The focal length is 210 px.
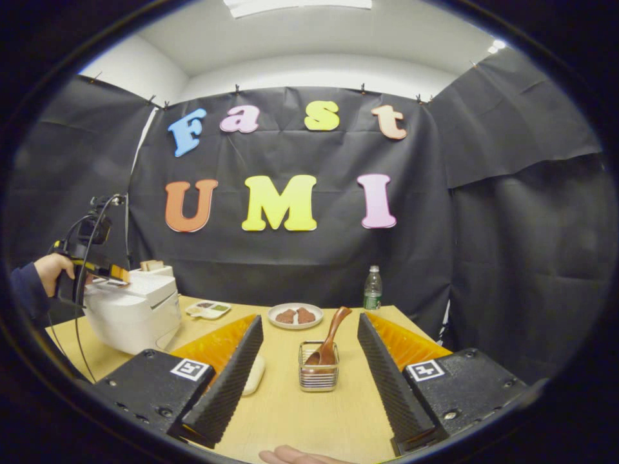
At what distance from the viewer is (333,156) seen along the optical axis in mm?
962

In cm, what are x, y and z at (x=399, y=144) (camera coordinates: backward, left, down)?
(-93.4, -48.0, -53.8)

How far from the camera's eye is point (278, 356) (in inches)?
16.73

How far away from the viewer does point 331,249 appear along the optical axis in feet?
2.966

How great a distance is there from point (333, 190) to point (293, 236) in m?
0.305

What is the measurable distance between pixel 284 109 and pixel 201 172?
1.994ft

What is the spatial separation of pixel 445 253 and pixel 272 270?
858 millimetres

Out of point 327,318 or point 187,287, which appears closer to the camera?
point 327,318

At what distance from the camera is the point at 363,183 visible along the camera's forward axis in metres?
0.921

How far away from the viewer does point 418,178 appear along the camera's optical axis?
913mm

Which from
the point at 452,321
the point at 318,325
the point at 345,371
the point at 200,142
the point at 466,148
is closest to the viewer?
the point at 345,371

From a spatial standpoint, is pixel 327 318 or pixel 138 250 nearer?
pixel 327 318

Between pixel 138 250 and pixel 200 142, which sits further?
pixel 200 142

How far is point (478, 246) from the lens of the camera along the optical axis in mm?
691

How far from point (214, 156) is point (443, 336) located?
170.2cm

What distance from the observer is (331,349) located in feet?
1.097

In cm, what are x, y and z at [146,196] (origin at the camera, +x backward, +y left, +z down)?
(-83.2, 87.4, -22.1)

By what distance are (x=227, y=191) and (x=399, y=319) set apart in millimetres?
980

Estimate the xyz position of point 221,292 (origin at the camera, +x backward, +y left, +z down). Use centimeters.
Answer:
(-89.6, 42.9, 33.4)

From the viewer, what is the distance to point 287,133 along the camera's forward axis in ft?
3.173

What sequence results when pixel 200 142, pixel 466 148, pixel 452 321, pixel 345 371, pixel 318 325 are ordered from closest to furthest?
pixel 345 371 → pixel 318 325 → pixel 466 148 → pixel 452 321 → pixel 200 142

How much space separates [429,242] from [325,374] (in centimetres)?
85.9

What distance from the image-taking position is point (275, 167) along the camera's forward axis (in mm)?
963
